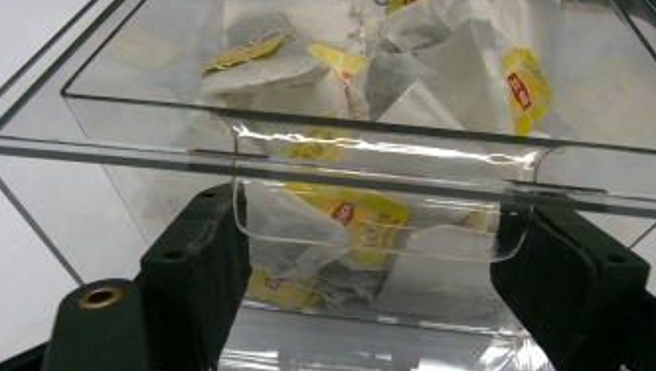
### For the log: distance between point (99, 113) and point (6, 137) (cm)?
~1.9 cm.

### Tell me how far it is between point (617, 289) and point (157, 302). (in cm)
~7.6 cm.

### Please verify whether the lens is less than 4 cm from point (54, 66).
Nope.

